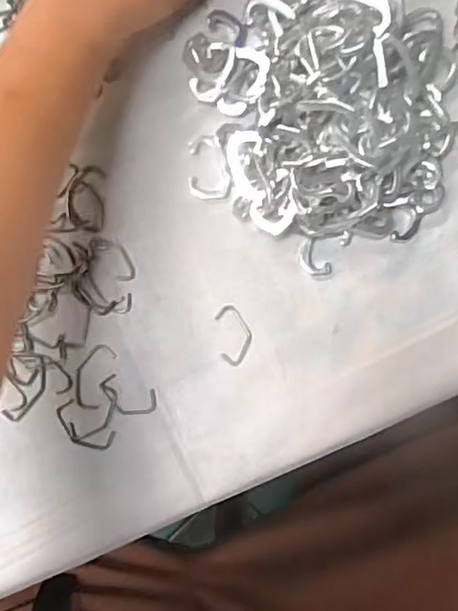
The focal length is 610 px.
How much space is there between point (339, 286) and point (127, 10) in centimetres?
19.6

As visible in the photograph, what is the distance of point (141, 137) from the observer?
1.270 ft

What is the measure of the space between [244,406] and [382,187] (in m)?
0.153

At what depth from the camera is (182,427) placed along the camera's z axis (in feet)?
1.217

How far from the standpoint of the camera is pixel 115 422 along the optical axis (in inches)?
14.59

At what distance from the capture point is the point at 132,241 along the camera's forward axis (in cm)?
38.0

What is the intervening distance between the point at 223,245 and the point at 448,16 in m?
0.201

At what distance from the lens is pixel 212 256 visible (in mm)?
379

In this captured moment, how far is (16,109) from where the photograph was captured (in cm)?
28.2

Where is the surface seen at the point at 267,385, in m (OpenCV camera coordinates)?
(0.023, 0.049, 0.375)

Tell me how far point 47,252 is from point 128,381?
0.305 feet

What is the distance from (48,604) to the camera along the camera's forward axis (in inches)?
17.78

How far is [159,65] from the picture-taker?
1.279 ft

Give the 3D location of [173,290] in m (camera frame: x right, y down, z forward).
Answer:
(-0.034, -0.009, 0.378)

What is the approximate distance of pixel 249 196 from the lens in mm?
373

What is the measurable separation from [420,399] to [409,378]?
15 mm

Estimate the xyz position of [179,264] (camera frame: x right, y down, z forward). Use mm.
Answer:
(-30, -25, 379)

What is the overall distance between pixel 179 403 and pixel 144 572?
0.615ft
